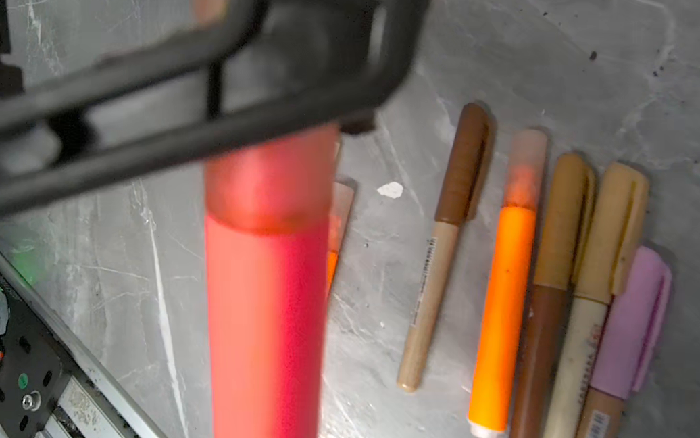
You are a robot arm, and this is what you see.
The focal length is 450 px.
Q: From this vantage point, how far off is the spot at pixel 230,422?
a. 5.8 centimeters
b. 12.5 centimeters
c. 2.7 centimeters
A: a. 5.8 centimeters
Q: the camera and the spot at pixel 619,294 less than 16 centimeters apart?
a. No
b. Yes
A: a. No
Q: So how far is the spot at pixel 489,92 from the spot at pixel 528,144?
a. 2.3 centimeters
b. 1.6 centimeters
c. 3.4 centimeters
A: c. 3.4 centimeters
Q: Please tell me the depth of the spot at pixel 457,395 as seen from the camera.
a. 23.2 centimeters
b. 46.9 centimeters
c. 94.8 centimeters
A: a. 23.2 centimeters
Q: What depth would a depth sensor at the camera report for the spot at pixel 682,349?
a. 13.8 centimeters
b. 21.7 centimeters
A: b. 21.7 centimeters
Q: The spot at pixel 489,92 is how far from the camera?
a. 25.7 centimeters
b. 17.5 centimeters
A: a. 25.7 centimeters
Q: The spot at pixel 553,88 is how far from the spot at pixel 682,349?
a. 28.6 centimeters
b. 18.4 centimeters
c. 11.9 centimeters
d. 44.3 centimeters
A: c. 11.9 centimeters
